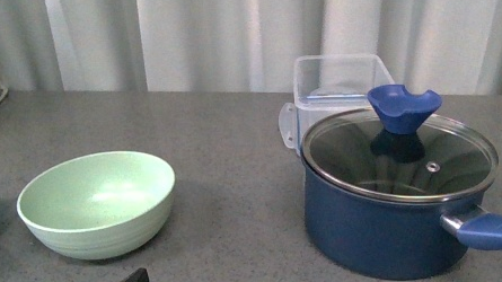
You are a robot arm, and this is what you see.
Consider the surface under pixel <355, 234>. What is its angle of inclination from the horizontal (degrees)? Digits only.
86
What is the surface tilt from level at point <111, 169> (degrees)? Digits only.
69
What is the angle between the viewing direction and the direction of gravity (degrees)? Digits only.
65
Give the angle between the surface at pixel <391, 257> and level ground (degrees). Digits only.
84
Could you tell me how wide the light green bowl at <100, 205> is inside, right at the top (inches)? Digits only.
5.1
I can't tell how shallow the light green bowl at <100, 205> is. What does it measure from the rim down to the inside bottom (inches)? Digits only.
2.0
